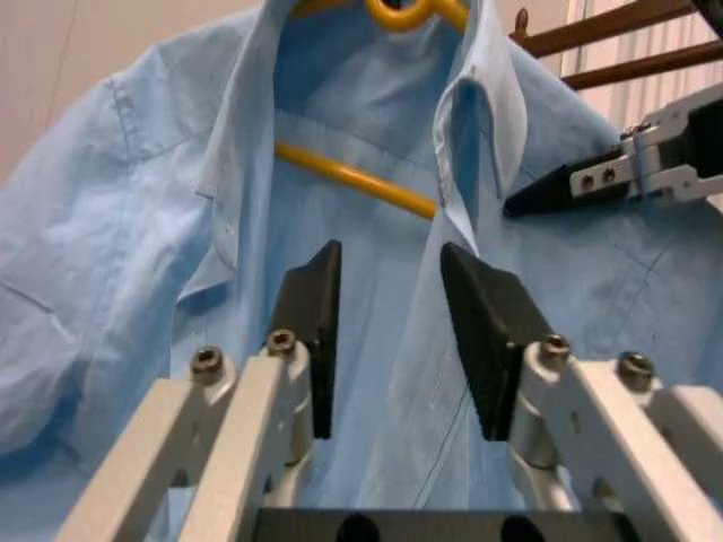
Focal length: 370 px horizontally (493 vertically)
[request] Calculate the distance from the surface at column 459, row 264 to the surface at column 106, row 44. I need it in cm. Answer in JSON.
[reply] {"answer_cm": 49.7}
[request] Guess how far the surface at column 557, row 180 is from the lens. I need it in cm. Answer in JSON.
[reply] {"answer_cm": 24.5}
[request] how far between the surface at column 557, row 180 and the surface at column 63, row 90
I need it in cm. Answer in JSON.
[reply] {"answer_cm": 51.2}
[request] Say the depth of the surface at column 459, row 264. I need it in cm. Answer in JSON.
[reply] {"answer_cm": 13.3}
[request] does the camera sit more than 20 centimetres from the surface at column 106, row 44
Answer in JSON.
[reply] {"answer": true}
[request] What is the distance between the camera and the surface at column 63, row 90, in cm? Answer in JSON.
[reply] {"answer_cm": 41.4}
